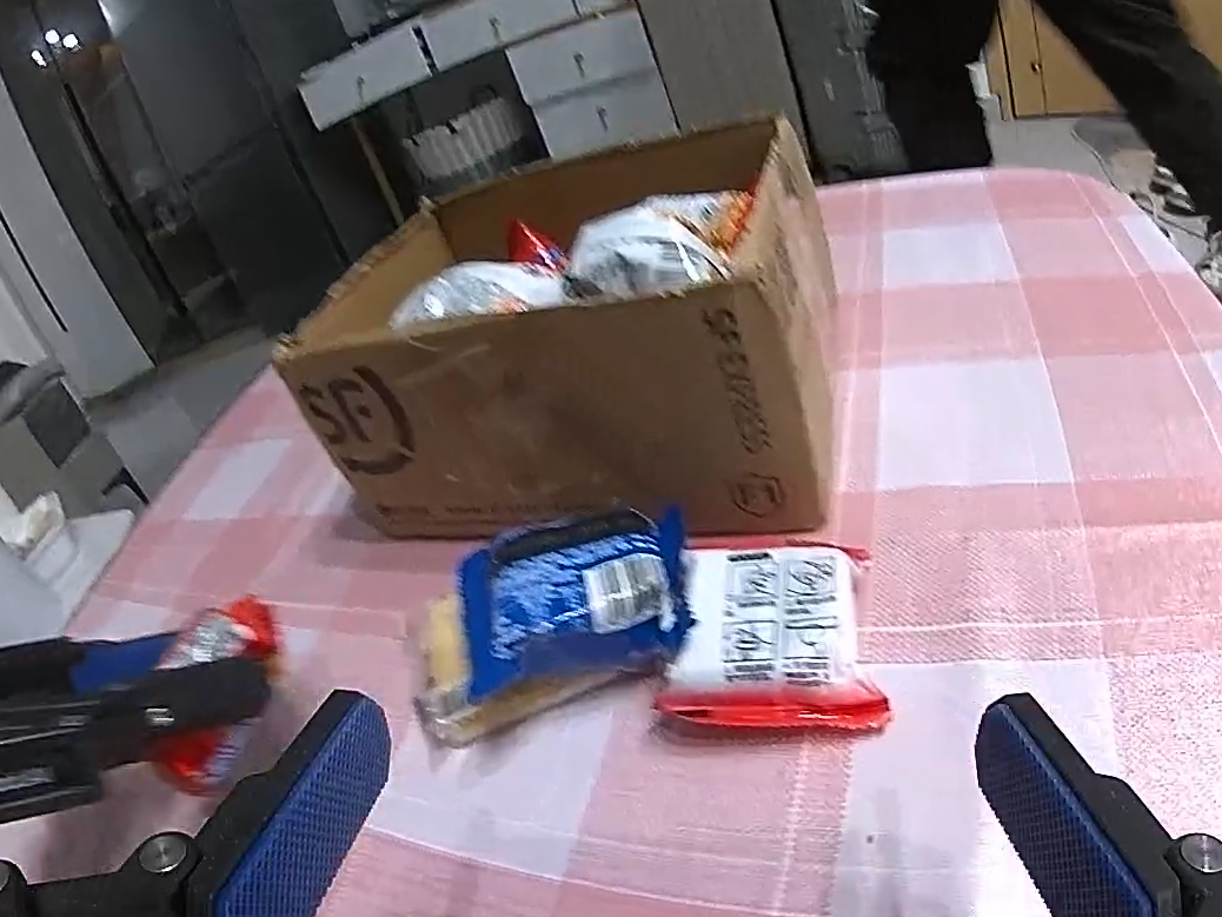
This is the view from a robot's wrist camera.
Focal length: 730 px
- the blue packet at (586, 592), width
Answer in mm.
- ~47 mm
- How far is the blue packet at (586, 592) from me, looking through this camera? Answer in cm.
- ~20.4 cm
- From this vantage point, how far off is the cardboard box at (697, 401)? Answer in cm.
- ~21.8 cm
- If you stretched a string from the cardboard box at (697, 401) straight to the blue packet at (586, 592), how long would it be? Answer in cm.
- ~6.6 cm
